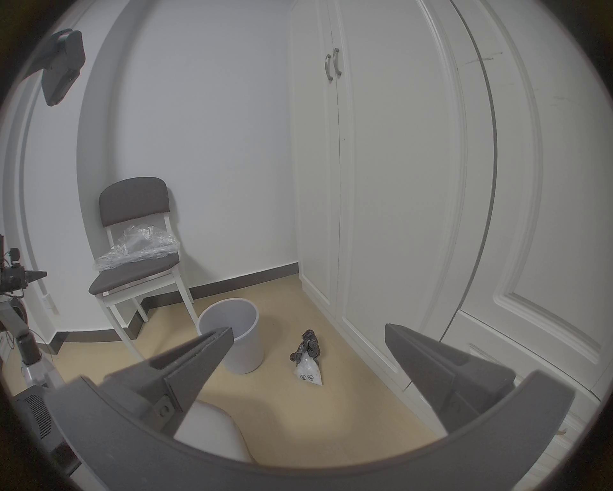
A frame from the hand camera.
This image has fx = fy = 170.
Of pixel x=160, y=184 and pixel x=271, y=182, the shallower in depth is pixel x=160, y=184.
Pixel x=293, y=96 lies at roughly 62.7 centimetres from the camera.
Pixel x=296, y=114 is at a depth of 64.2 centimetres.
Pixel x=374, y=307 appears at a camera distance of 46.7 centimetres.
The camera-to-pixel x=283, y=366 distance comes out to 57.5 centimetres.
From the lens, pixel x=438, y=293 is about 27.7 centimetres away.
